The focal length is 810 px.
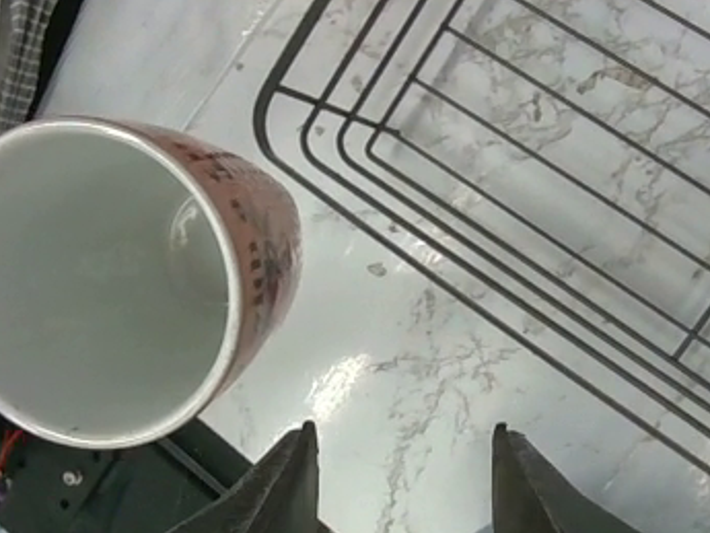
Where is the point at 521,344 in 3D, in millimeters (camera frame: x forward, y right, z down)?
(426, 90, 42)

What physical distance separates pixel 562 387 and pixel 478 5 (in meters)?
0.210

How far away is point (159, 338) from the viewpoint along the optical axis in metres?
0.212

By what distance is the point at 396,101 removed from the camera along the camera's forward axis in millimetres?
452

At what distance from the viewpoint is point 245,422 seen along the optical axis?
48.1 centimetres

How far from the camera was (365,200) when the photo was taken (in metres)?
0.458

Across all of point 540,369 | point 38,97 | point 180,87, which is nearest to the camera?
point 540,369

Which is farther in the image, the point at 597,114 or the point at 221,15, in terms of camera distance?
the point at 221,15

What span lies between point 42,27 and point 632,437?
0.415 metres

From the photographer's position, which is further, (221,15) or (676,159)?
(221,15)

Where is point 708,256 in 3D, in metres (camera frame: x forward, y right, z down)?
(0.395, 0.179, -0.005)

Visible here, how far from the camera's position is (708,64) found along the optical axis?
39.8 cm

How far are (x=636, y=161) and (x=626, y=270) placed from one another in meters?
0.056

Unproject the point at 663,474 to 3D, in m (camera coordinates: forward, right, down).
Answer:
(0.399, 0.160, 0.108)

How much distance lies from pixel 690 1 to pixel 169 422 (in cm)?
35.5

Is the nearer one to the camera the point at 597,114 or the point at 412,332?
the point at 597,114

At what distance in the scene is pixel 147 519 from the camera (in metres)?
0.500

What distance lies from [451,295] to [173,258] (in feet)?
0.778

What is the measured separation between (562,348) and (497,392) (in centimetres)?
4.3

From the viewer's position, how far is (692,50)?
401mm

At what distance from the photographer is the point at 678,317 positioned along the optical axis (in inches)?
15.73

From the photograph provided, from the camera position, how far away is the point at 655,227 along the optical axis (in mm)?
404

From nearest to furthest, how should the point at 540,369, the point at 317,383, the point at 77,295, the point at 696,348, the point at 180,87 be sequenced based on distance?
1. the point at 77,295
2. the point at 696,348
3. the point at 540,369
4. the point at 317,383
5. the point at 180,87
